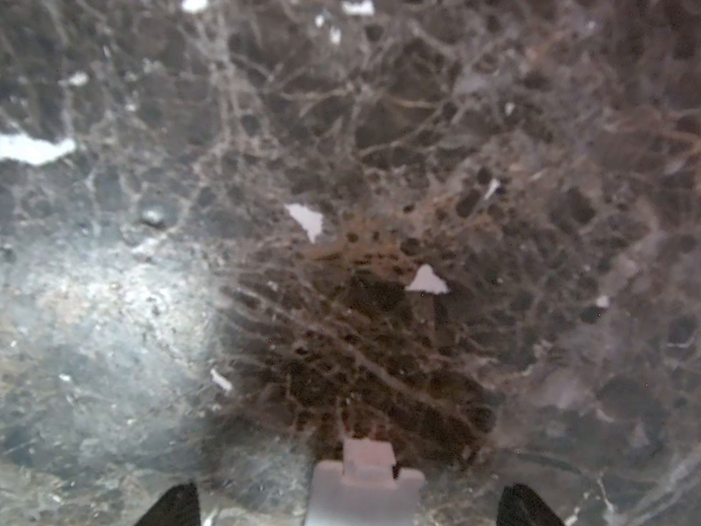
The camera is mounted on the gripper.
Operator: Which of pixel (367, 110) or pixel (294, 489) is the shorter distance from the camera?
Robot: Pixel (367, 110).
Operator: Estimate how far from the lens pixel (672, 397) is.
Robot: ~0.099 meters.
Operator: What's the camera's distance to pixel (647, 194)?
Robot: ~0.086 meters.
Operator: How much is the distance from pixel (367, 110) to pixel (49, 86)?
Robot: ~0.060 meters.
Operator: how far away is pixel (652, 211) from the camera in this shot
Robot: ~0.087 meters.
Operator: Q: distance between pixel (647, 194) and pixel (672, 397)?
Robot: ~0.047 meters.
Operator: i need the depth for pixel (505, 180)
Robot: ~0.084 meters.
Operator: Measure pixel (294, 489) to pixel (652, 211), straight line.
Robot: ~0.100 meters.
